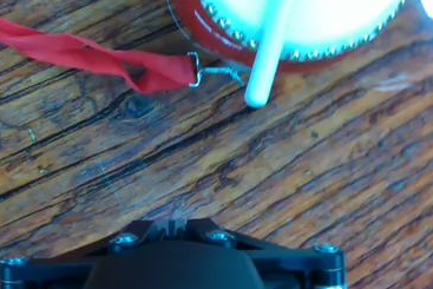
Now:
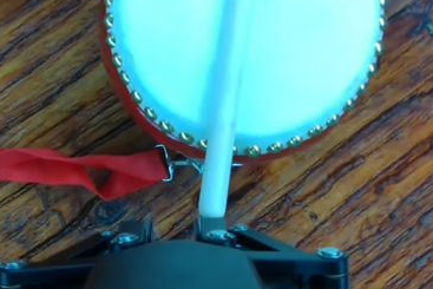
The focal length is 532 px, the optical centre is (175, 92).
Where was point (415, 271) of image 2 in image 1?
[392, 194]
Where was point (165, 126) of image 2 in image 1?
[222, 24]
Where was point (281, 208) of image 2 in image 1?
[288, 124]
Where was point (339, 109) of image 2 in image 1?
[371, 30]
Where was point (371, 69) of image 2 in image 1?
[402, 0]
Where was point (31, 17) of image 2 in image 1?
out of view
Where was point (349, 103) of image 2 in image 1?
[380, 28]
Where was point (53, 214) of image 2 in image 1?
[88, 101]
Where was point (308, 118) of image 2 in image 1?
[345, 33]
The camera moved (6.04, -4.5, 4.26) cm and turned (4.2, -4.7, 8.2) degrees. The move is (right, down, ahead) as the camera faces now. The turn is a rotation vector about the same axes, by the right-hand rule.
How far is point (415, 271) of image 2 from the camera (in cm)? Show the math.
In image 1: (392, 194)
Lens distortion: small
Corrected for the turn = (392, 194) rotated by (-4.2, 4.7, -8.2) degrees = (465, 203)
Disparity in y = 203 - 271 = -68 px
Pixels from centre = 203 - 92 = 111 px
Depth = (focal length × move down - pixels from centre × move ahead) / disparity = (532 × (-4.5) - 111 × 4.26) / (-68) = (-2394 - 472.86) / (-68) = -2866.86 / (-68) = 42.2 cm
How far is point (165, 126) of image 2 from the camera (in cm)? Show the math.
In image 1: (222, 24)
Lens distortion: small
Corrected for the turn = (222, 24) rotated by (-4.2, 4.7, -8.2) degrees = (258, 54)
Disparity in x = 258 - 165 = 93 px
Pixels from centre = 258 - 175 = 83 px
Depth = (focal length × move right - pixels from centre × move ahead) / disparity = (532 × 6.04 - 83 × 4.26) / 93 = (3213.28 - 353.58) / 93 = 2859.7 / 93 = 30.7 cm
